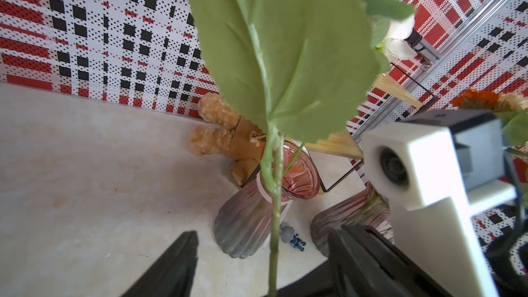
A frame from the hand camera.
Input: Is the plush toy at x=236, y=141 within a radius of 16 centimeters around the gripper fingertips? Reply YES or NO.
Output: NO
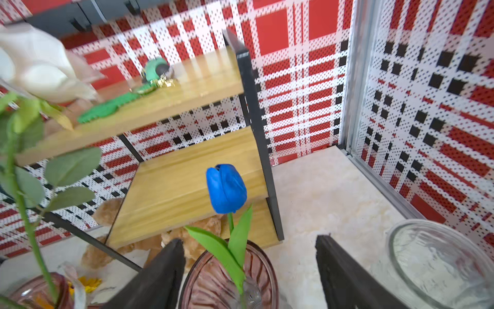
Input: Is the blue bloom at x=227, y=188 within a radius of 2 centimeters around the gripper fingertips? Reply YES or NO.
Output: NO
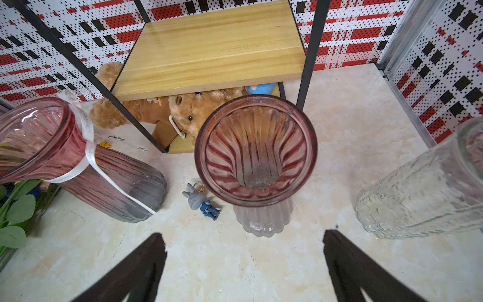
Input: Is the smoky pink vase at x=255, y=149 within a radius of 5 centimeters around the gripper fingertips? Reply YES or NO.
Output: NO
